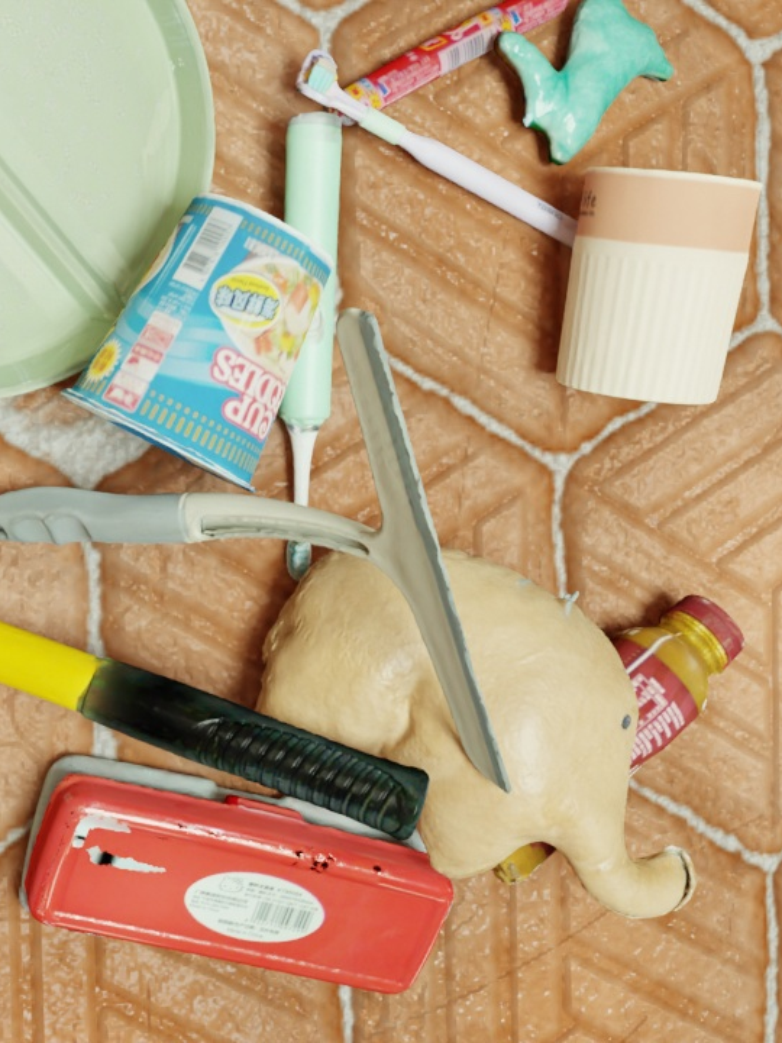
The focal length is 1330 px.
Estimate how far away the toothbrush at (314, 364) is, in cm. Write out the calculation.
Edges: (314, 110), (302, 577)
True size across the view ≈ 22.6 cm
Size in the image = √((314 - 302)² + (577 - 110)²) = 467 px
Distance from the camera = focal length · true size / size in the image = 1330 · 22.6 / 467 = 64.4 cm
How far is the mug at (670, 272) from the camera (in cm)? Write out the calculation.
Edges: (675, 172), (635, 400)
True size across the view ≈ 11.6 cm
Size in the image = √((675 - 635)² + (400 - 172)²) = 231 px
Distance from the camera = focal length · true size / size in the image = 1330 · 11.6 / 231 = 66.8 cm
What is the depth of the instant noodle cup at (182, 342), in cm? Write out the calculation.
Edges: (273, 217), (155, 445)
True size across the view ≈ 11.5 cm
Size in the image = √((273 - 155)² + (445 - 217)²) = 257 px
Distance from the camera = focal length · true size / size in the image = 1330 · 11.5 / 257 = 59.5 cm
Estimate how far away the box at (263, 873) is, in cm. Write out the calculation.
Edges: (31, 829), (447, 914)
True size across the view ≈ 20.6 cm
Size in the image = √((447 - 31)² + (914 - 829)²) = 425 px
Distance from the camera = focal length · true size / size in the image = 1330 · 20.6 / 425 = 64.5 cm
